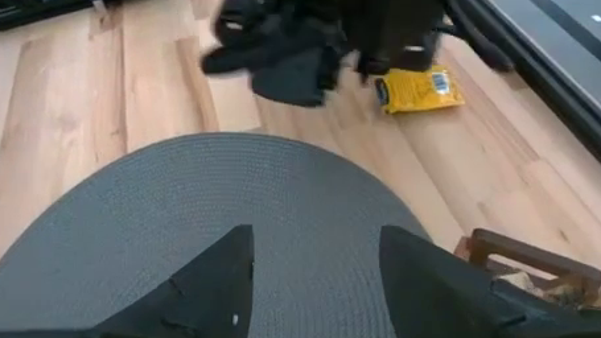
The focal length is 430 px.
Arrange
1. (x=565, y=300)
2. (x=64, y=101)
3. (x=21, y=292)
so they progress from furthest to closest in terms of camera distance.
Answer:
(x=64, y=101), (x=21, y=292), (x=565, y=300)

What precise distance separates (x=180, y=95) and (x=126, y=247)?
179 mm

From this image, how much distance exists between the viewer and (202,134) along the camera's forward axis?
413mm

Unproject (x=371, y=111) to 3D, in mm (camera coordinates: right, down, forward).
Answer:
(67, -55, 413)

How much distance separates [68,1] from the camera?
568 mm

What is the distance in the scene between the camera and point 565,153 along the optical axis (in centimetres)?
36.3

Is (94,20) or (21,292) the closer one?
(21,292)

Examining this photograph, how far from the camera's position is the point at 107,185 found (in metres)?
0.386

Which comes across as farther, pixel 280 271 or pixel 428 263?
pixel 280 271

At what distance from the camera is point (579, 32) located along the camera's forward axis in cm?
167.6

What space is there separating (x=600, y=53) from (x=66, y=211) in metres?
1.844

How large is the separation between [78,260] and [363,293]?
23.1 centimetres

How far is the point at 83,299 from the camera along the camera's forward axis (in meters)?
0.323

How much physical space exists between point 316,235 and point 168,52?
303 mm

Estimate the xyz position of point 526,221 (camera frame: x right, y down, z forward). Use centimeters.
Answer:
(17.0, 3.9, 33.0)

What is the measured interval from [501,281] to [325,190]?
286 mm

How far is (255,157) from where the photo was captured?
0.389 m

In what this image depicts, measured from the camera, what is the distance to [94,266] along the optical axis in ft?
1.112

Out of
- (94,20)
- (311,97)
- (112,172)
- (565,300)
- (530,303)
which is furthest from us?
(94,20)

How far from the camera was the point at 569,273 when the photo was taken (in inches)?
9.38

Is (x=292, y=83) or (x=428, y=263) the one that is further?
(x=292, y=83)

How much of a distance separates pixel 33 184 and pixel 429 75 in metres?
0.397

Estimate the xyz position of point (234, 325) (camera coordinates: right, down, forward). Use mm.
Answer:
(-12, 29, 79)
